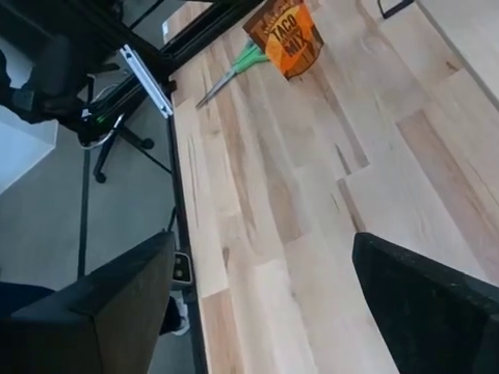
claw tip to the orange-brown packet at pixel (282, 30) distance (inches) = 15.4
